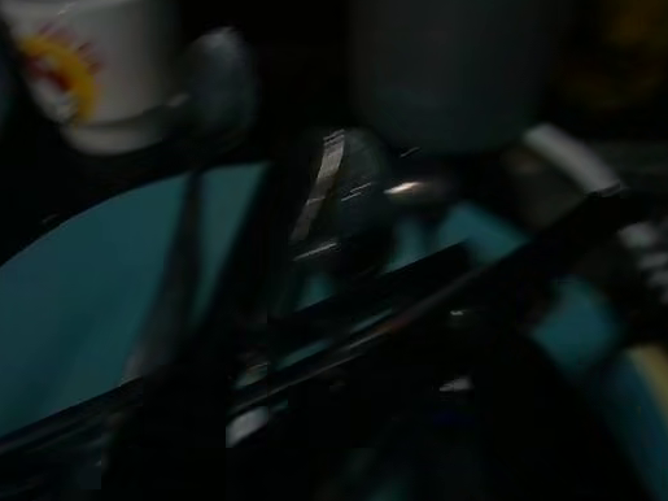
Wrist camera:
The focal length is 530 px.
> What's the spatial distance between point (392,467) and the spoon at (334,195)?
4.3 inches
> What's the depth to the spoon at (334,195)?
7.9 inches
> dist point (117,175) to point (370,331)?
7.7 inches
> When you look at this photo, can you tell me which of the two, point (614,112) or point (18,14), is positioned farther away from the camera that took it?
point (614,112)
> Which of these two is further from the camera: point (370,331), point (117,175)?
point (117,175)
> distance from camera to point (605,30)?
11.7 inches
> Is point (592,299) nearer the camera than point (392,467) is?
no
